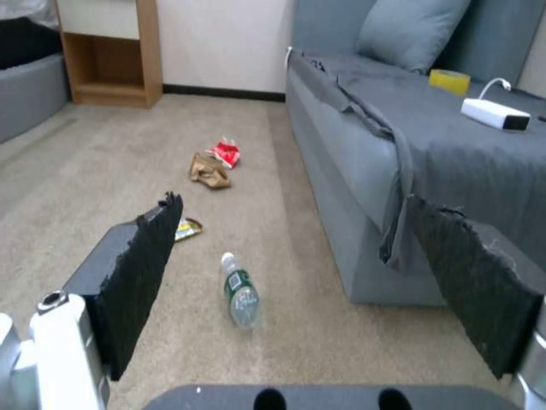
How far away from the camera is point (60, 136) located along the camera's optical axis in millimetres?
1189

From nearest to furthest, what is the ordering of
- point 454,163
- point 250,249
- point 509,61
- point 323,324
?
point 454,163
point 323,324
point 250,249
point 509,61

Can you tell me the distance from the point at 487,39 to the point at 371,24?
57.1cm

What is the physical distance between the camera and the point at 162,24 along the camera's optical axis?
1707 millimetres

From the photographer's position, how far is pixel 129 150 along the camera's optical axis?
1145mm

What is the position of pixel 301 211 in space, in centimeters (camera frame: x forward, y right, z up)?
(93.0, 8.9, -1.1)

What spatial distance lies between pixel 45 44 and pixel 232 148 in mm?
1072

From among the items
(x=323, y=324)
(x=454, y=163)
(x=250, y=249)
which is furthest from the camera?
(x=250, y=249)

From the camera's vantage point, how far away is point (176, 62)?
1.799m

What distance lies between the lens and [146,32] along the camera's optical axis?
4.989 feet

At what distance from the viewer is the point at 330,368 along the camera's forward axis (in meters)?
0.534

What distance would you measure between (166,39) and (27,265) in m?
1.424

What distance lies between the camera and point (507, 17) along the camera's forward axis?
97.0 cm

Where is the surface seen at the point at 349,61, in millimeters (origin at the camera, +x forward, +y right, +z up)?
(1163, 314, 459)

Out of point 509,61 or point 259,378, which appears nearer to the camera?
point 259,378

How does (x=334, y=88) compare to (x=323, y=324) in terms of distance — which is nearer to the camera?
(x=323, y=324)

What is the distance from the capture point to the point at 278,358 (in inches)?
21.22

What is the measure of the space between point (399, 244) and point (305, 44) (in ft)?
4.643

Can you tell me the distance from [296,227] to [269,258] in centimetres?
15.3

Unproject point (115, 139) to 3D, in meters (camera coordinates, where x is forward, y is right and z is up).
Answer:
(1.218, -0.703, 0.226)

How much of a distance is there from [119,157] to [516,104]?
1.357 metres

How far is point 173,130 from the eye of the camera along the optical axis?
1.367m

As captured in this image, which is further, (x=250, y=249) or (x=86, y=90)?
(x=86, y=90)
